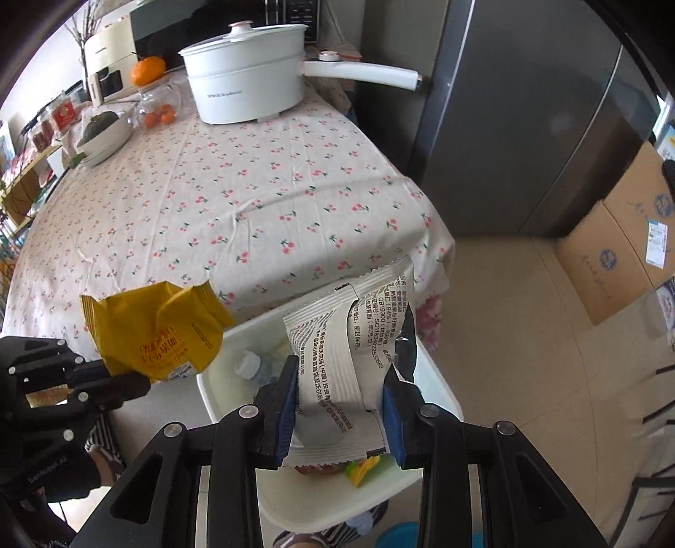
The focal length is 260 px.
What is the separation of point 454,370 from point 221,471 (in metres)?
0.542

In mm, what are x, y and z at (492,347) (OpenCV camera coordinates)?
(363, 122, 529)

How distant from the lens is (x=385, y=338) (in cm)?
10.6

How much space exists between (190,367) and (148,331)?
0.037 metres

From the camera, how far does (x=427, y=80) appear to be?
318 millimetres

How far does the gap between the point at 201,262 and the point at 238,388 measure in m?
0.155

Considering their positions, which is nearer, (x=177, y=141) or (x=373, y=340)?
(x=373, y=340)

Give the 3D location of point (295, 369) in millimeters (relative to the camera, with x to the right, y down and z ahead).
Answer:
(-18, 30, 104)

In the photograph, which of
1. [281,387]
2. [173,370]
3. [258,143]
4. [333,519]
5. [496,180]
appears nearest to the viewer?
[281,387]

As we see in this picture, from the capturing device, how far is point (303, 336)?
0.395ft

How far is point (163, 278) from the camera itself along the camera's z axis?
0.222 meters

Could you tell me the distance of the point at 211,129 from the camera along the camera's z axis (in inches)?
14.33

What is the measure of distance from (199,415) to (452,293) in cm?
62.7

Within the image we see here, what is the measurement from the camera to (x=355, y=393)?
0.088 metres

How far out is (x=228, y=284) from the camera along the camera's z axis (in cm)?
22.1

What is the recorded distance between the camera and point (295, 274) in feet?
0.776

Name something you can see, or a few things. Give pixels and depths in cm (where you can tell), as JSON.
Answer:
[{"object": "grey fridge", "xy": [527, 106]}, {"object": "yellow wrapper", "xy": [160, 333], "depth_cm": 12.6}, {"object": "white printed packet", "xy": [350, 337], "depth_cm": 10.2}]

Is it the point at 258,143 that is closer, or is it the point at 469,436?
the point at 469,436
